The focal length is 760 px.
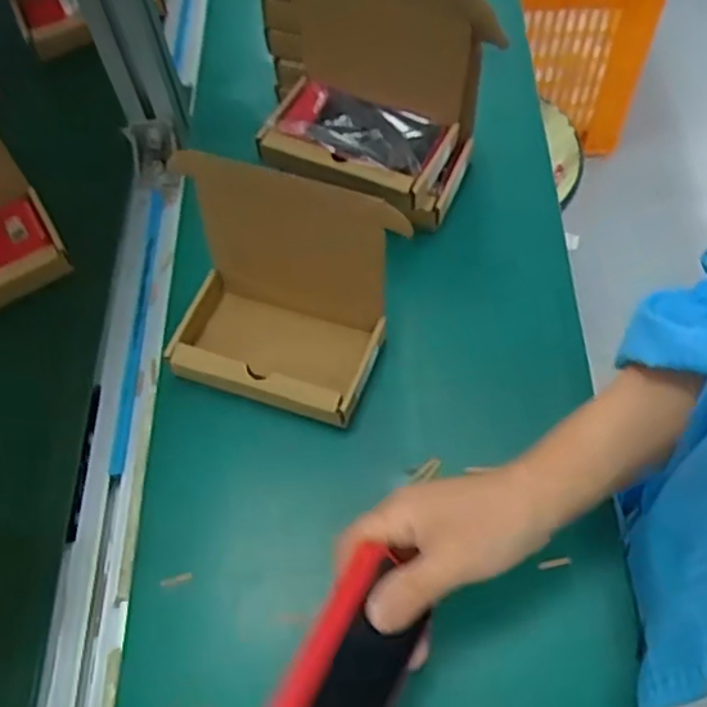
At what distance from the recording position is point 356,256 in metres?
0.491

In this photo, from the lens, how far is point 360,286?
0.509 metres

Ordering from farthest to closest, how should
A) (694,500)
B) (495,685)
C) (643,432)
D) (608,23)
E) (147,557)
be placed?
(608,23) → (147,557) → (495,685) → (643,432) → (694,500)

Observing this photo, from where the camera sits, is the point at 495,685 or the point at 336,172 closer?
the point at 495,685

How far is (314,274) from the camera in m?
0.520

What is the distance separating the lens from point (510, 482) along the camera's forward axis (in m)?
0.375

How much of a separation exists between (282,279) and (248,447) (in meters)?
0.121

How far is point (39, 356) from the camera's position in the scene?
2.370ft

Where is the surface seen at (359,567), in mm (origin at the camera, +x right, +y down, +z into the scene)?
(3, 103, 365)

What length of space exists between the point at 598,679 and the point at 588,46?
4.910ft

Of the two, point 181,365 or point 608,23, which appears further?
point 608,23

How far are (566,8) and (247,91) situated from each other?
109.2cm

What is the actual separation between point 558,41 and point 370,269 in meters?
1.338

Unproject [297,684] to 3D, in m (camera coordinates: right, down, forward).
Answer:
(-0.025, 0.147, 0.335)

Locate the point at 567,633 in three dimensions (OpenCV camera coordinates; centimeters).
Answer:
(12.6, 16.4, 44.4)

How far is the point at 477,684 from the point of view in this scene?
0.431 m

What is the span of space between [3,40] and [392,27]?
420mm

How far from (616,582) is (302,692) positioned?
0.215m

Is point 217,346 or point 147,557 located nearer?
point 147,557

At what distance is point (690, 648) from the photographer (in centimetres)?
28.0

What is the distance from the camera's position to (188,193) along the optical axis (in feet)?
1.612

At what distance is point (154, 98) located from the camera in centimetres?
59.6

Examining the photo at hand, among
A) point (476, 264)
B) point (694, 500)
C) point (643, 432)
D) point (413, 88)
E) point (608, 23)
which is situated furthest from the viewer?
point (608, 23)
